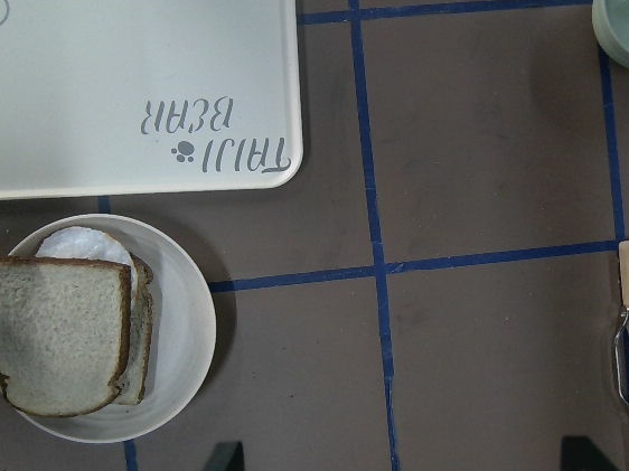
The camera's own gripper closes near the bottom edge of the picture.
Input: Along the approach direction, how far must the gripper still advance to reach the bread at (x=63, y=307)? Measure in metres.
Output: 0.271
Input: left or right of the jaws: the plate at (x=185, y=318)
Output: left
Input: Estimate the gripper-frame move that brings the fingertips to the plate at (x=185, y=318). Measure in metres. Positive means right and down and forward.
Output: [-0.173, 0.028, 0.313]
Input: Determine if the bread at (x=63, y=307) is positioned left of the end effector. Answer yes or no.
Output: yes
